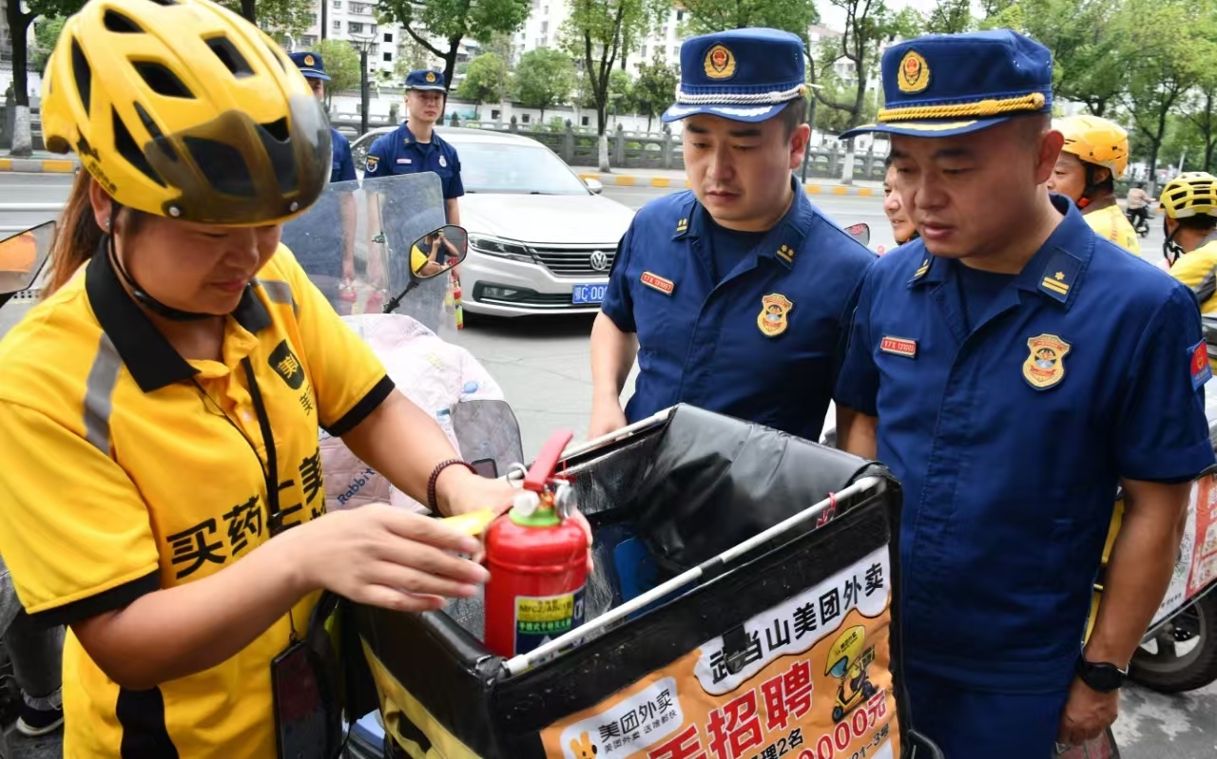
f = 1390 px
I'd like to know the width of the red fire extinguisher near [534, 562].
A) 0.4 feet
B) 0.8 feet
A) 0.4 feet

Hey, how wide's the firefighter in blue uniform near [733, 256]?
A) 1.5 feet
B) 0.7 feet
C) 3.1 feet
A) 1.5 feet

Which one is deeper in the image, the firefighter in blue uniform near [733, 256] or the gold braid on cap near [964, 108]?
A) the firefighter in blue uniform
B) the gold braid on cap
A) the firefighter in blue uniform

